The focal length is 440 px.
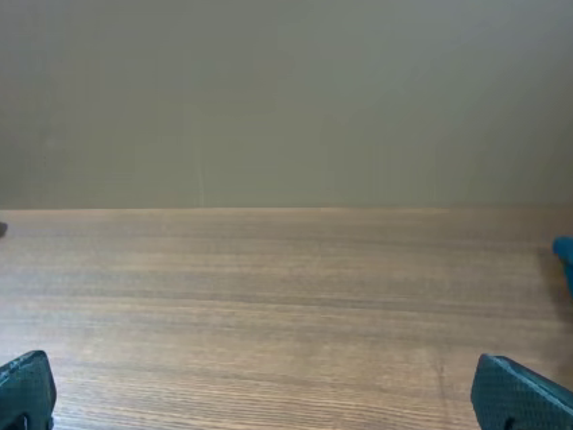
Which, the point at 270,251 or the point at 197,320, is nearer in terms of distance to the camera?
the point at 197,320

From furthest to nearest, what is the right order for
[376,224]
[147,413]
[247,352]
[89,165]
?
1. [89,165]
2. [376,224]
3. [247,352]
4. [147,413]

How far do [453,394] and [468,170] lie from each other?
341 mm

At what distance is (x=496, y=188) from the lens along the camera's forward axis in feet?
1.931

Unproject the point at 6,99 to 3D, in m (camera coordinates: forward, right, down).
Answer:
(0.616, -0.406, -0.168)

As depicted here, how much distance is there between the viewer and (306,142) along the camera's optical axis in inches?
23.24

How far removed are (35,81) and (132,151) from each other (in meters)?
0.162

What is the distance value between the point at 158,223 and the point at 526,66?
1.675ft

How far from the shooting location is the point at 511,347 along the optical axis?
1.190ft

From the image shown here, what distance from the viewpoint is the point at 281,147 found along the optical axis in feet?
1.966

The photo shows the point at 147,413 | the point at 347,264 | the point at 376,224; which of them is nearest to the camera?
the point at 147,413

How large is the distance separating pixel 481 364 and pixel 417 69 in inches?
19.47

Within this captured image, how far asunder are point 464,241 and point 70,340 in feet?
1.438

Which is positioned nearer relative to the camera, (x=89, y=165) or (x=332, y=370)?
(x=332, y=370)

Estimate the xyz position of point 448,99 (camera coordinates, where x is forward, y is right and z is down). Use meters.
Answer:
(0.540, 0.198, -0.142)

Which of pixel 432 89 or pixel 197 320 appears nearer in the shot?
pixel 197 320

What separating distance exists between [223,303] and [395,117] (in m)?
0.318

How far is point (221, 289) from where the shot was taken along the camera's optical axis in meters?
0.465

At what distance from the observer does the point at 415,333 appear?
0.384m

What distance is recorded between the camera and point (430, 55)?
0.520 metres

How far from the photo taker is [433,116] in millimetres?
554

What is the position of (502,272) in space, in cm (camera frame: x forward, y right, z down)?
(46.0, 22.4, 6.0)

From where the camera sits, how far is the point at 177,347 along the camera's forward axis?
38.7cm
